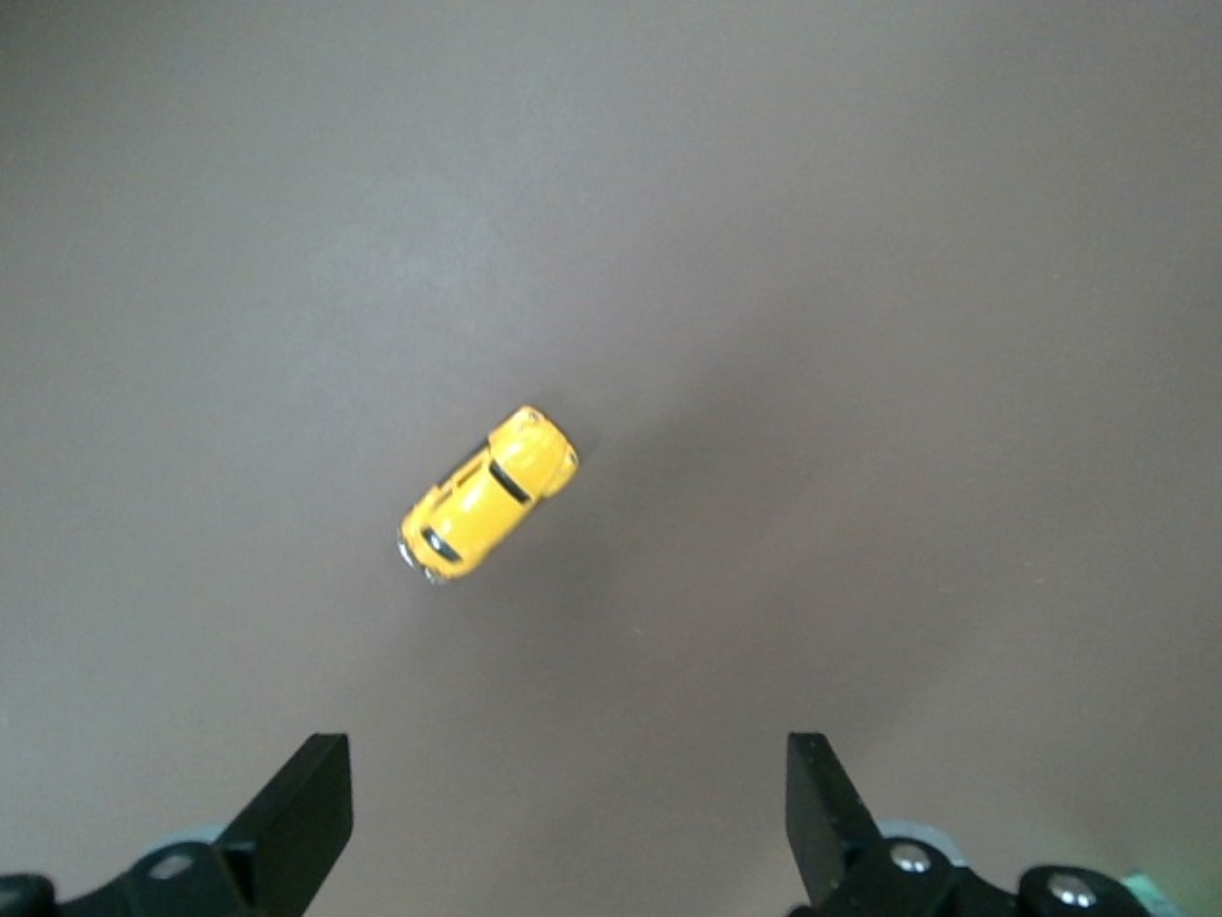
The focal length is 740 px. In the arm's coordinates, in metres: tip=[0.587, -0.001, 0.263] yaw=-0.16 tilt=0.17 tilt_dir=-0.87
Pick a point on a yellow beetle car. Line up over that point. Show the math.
Yellow beetle car: at (524, 463)
Going straight down, the gripper lands at: (540, 493)
Error right in the image ≈ -0.008 m
Error up in the image ≈ 0.018 m
Image right, in the arm's axes = (cos(yaw), sin(yaw)) = (cos(-0.16), sin(-0.16)) = (0.987, -0.159)
Image up, in the arm's axes = (-sin(yaw), cos(yaw)) = (0.159, 0.987)
Move = error right × image right + error up × image up = -0.008 × (0.987, -0.159) + 0.018 × (0.159, 0.987) = (-0.005, 0.019) m
Goal = tip + move = (0.587, -0.001) + (-0.005, 0.019) = (0.582, 0.018) m
Distance to move = √((-0.005)² + 0.019²) = 0.01965 m
Lined up already (within 0.02 m)? 0.01965 < 0.02, so yes
